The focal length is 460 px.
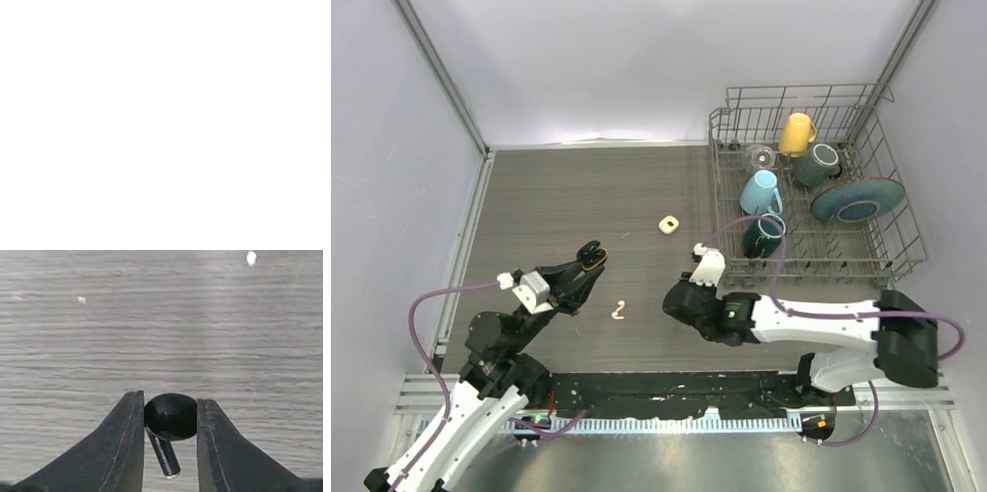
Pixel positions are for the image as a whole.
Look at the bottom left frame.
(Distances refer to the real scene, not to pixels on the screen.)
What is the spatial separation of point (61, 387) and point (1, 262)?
0.067 metres

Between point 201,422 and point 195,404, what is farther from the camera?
point 195,404

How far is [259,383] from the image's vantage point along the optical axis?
0.200m

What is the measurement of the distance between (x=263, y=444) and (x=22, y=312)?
0.130 meters

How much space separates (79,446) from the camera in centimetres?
10.4

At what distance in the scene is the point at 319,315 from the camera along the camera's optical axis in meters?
0.189

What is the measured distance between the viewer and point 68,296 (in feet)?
0.712

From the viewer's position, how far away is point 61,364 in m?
0.223

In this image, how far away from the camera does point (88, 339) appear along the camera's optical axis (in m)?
0.218

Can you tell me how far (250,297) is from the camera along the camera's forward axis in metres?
0.195

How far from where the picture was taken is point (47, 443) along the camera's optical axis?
0.232 meters

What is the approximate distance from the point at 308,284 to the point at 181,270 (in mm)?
54

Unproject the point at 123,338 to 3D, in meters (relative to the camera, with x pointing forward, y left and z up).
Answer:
(0.213, 0.017, 0.015)

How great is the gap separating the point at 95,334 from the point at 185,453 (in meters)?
0.070

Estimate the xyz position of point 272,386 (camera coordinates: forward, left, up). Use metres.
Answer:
(0.199, -0.048, -0.007)

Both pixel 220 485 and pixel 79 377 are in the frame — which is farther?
pixel 79 377

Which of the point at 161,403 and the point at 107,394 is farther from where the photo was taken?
the point at 107,394

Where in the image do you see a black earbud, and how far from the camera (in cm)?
(171, 420), 14.5 cm
